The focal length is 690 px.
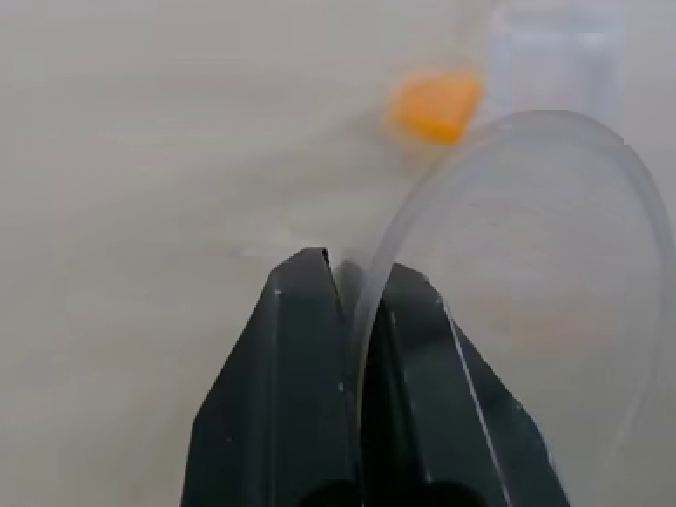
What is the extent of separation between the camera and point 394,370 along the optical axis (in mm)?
69

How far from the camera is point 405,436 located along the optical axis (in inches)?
2.52

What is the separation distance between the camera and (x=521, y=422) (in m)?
0.067

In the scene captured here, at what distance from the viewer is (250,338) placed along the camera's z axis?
0.072m

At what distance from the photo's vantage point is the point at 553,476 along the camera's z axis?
0.209 feet

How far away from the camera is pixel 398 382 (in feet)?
0.222

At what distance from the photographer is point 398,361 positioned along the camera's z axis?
0.070 m

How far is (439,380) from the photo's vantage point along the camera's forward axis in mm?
68

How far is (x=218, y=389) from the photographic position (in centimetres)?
6.8
